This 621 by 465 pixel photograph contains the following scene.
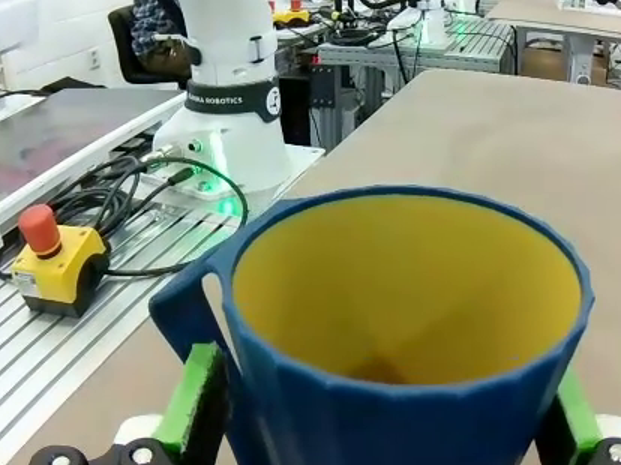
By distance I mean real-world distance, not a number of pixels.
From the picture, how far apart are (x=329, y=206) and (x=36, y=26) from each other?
4.264ft

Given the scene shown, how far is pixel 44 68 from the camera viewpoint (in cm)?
234.9

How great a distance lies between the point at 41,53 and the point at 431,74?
2.267m

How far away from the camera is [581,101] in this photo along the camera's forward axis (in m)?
0.616

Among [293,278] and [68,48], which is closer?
[293,278]

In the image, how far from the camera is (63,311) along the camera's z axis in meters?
0.508

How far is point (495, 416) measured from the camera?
0.287ft

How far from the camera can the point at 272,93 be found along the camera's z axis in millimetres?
676

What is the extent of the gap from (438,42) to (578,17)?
46.0 cm

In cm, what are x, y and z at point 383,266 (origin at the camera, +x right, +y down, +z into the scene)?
(2.1, 1.0, 15.5)

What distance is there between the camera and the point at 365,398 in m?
0.085

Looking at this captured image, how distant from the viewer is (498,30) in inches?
76.55

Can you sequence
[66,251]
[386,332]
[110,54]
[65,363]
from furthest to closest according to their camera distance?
[110,54]
[66,251]
[65,363]
[386,332]

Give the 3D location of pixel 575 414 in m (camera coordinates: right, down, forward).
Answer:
(0.053, 0.038, 0.097)

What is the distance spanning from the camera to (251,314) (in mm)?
124

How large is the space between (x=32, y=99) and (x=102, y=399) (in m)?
1.005

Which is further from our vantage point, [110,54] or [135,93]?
[110,54]

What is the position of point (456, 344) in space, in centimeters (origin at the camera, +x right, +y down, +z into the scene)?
(4.4, 3.4, 15.8)

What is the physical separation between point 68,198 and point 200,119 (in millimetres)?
211

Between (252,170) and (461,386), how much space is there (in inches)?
24.65

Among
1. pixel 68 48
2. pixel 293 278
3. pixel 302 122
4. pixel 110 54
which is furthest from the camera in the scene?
pixel 110 54

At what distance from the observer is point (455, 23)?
2031mm

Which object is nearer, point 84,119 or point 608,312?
point 608,312
